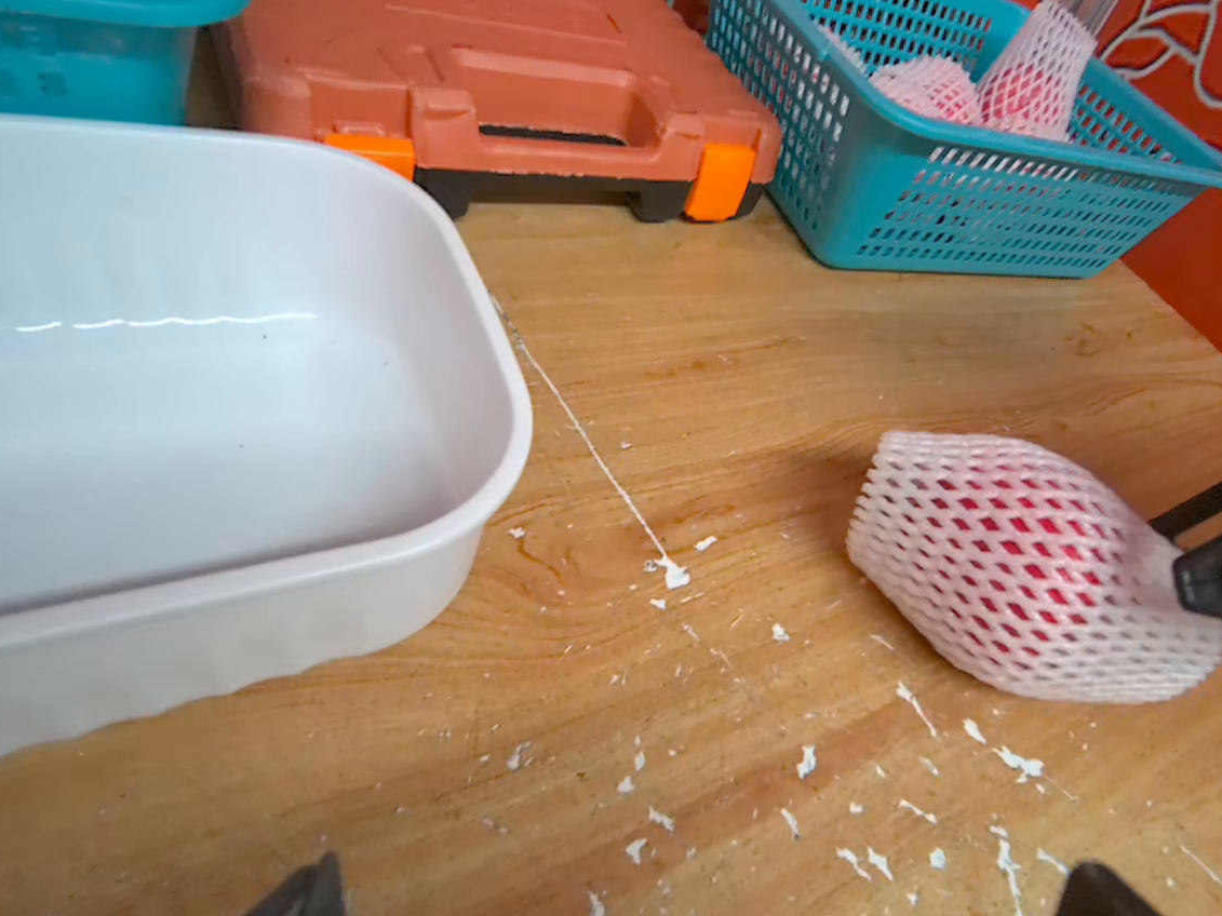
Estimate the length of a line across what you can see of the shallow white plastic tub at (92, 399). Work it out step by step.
Physical size ≈ 16.1 cm
Edge pixels: (93, 124), (93, 727)
Apparent size = 727 − 124 = 603 px
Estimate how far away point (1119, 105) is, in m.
0.57
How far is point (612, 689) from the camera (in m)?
0.23
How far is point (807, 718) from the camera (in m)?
0.25
